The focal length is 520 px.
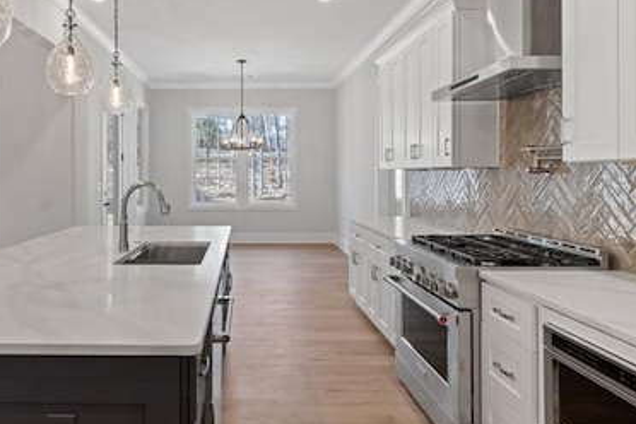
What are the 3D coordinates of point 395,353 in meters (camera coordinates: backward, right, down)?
(-3.62, 0.49, 0.92)

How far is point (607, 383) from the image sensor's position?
5.61 ft

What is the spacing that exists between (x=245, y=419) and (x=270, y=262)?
4.64 metres

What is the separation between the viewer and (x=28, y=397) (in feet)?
4.06

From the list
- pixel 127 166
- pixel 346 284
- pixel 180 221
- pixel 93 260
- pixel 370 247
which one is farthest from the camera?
pixel 180 221

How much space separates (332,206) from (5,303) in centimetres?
812

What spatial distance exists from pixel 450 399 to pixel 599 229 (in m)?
1.05

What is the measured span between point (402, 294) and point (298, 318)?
169 cm

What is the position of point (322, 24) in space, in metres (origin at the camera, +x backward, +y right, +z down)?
(-5.69, 0.03, -2.06)

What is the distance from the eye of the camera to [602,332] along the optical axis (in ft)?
5.66

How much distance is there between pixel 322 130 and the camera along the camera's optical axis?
950 centimetres

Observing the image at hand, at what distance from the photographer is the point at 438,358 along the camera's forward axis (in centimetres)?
280

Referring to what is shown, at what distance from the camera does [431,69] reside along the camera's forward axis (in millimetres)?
3775

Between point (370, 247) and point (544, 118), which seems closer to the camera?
point (544, 118)

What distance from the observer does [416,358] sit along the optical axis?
10.2 ft

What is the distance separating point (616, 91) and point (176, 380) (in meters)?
1.81

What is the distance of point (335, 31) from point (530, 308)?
15.1ft

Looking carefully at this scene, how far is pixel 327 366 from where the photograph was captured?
3669 mm

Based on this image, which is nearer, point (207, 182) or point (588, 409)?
point (588, 409)

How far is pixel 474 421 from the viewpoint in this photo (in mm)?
2600

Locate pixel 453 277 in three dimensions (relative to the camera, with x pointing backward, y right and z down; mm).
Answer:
(-2541, 606, 295)

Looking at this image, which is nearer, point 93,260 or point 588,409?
point 588,409

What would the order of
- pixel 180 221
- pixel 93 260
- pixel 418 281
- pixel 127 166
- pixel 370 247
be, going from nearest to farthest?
pixel 93 260, pixel 418 281, pixel 370 247, pixel 127 166, pixel 180 221
